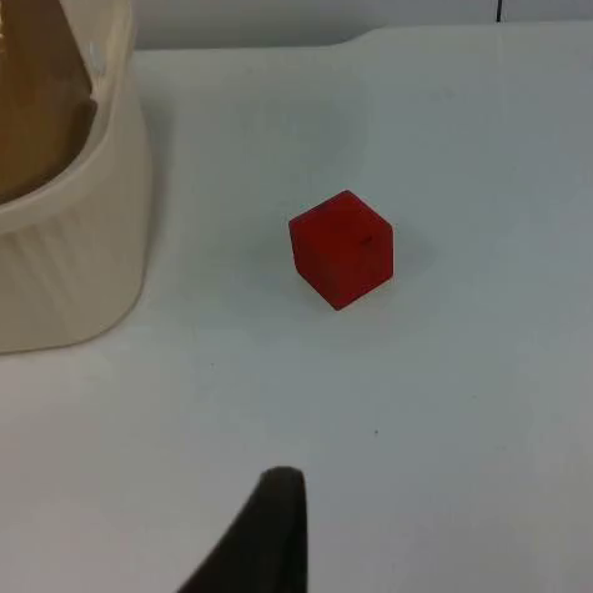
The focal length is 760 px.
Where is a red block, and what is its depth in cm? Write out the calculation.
Location: (341, 237)
Edges: (318, 206), (370, 290)
Span in the image = √((370 − 318)² + (290 − 206)²) = 99 px
Physical span ≈ 6.4 cm
Distance from the camera = focal length × physical span / span in the image = 760 × 6.4 / 99 = 49.1 cm
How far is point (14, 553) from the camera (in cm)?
40.7
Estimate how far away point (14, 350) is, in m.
0.490
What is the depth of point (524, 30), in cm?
70.0
